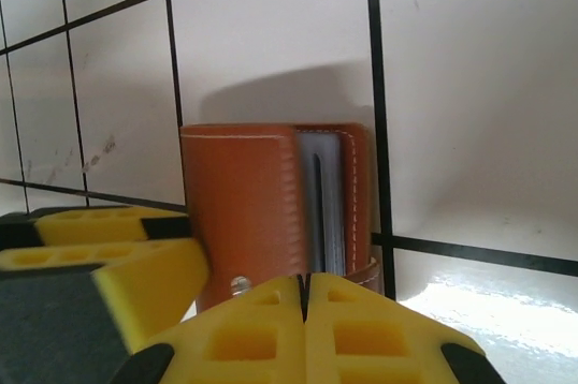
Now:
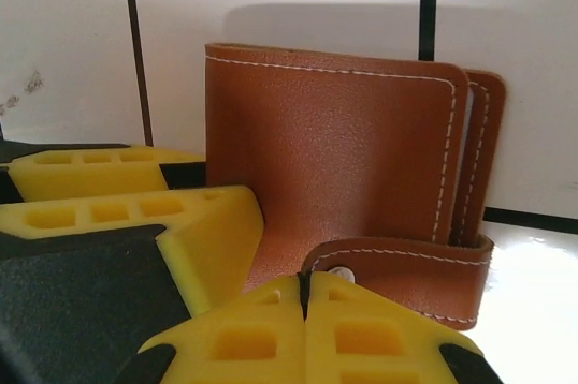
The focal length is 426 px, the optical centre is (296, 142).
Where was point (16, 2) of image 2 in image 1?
[101, 84]
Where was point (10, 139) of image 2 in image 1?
[91, 191]
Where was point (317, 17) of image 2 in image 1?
[300, 86]
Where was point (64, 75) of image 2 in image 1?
[130, 138]
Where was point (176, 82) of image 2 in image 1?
hidden
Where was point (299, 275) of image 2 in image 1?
on the gripper
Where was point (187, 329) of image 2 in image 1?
on the gripper
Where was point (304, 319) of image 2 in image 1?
on the gripper
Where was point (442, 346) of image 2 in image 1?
on the gripper
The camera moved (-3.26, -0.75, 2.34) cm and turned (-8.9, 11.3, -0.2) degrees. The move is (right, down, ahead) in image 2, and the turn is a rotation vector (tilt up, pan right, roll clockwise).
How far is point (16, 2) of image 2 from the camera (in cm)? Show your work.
Match in image 1: (101, 84)
Lens distortion: small
With the camera's turn undone = (101, 84) rotated by (8.9, -11.3, 0.2) degrees = (-22, 1)
Shift in x = -22 - 16 = -38 px
Pixels from centre = -22 - 296 = -318 px
Depth = (focal length * move right - pixels from centre * move ahead) / shift = (426 * (-3.26) - (-318) * 2.34) / (-38) = (-1388.76 - (-744.12)) / (-38) = -644.64 / (-38) = 17.0 cm
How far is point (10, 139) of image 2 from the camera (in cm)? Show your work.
Match in image 1: (91, 191)
Lens distortion: small
With the camera's turn undone = (91, 191) rotated by (8.9, -11.3, 0.2) degrees = (-23, 125)
Shift in x = -23 - 10 = -33 px
Pixels from centre = -23 - 296 = -319 px
Depth = (focal length * move right - pixels from centre * move ahead) / shift = (426 * (-3.26) - (-319) * 2.34) / (-33) = (-1388.76 - (-746.46)) / (-33) = -642.3 / (-33) = 19.5 cm
